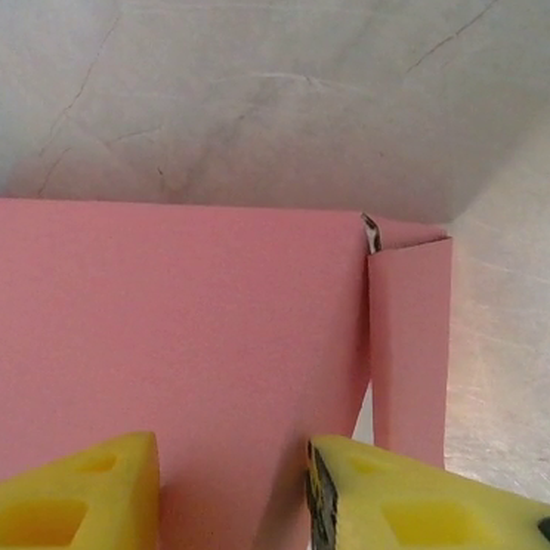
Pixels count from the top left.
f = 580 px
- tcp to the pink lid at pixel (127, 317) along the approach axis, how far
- Looks like 4 centimeters.
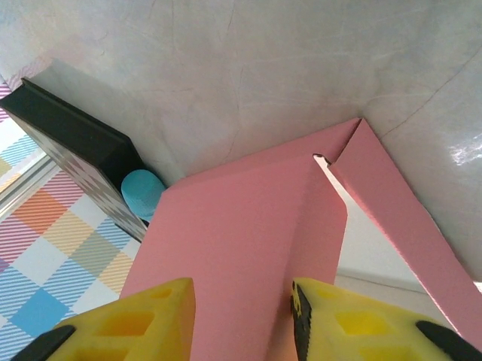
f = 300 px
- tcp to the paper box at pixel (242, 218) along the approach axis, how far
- Looks like 5 centimeters.
